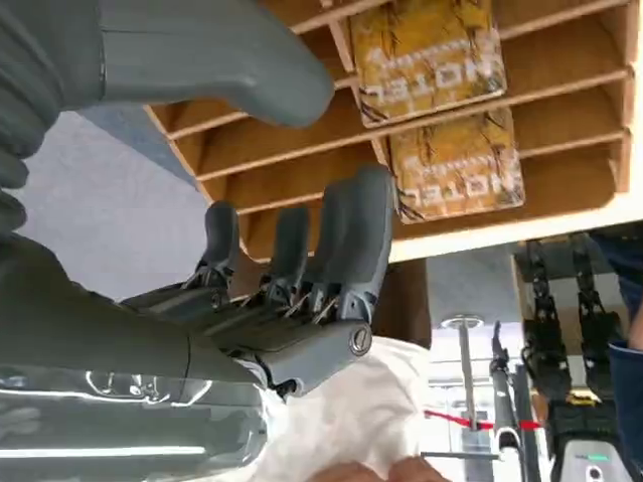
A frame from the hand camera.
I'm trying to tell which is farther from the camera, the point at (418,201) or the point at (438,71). As for the point at (418,201) and the point at (438,71), the farther away is the point at (418,201).
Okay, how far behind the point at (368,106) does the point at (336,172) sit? Along the optical axis, the point at (336,172) is offset behind the point at (368,106) by 55mm.
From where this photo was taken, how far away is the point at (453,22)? In this image, the depth of the point at (453,22) is roughly 161mm.
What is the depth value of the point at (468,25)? The range from the camera to the point at (468,25) is 159mm.
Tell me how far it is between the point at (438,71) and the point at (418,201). Taking depth into account, the point at (438,71) and the point at (418,201) are 59mm apart.
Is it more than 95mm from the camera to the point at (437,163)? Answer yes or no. yes
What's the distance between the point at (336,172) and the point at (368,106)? The vector from the point at (336,172) to the point at (368,106) has a length of 59mm.
